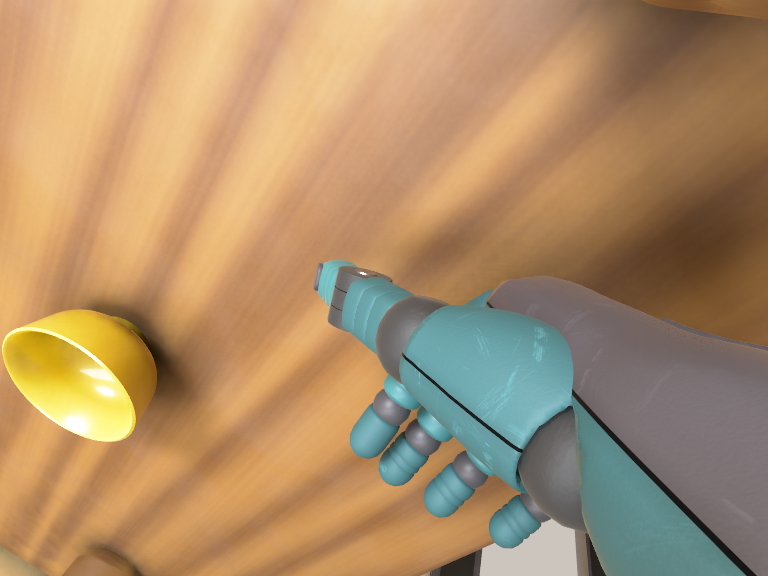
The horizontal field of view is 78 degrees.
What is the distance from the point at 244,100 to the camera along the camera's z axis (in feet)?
0.586

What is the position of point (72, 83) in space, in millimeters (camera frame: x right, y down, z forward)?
(-128, -84, 195)

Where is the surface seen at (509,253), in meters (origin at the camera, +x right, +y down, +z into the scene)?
(0.048, -0.013, 0.182)

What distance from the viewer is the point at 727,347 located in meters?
0.068

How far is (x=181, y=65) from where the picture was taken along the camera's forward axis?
0.584ft

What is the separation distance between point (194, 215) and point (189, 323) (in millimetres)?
66

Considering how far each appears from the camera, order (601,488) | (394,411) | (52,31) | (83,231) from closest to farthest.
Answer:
(601,488)
(394,411)
(52,31)
(83,231)

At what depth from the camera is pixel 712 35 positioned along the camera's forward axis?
5.19 inches

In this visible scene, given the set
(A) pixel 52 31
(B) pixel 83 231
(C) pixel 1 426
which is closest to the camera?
(A) pixel 52 31

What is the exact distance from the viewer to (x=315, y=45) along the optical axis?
0.530 feet

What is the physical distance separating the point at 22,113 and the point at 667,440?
26.4 centimetres

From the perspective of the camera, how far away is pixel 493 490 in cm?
25.4

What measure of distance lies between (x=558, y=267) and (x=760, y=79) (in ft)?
0.260

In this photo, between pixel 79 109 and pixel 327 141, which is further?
pixel 79 109

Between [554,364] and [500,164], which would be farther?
[500,164]

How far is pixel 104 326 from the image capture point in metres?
0.235

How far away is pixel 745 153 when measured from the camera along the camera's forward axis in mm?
144

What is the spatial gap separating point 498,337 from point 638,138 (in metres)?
0.101

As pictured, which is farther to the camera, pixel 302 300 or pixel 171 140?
pixel 302 300

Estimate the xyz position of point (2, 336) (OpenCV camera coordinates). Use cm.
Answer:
(-24.5, 3.1, 30.5)

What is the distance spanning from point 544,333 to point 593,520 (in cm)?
3.3

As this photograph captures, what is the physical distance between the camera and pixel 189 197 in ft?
0.684

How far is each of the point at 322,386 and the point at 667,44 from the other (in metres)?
0.200
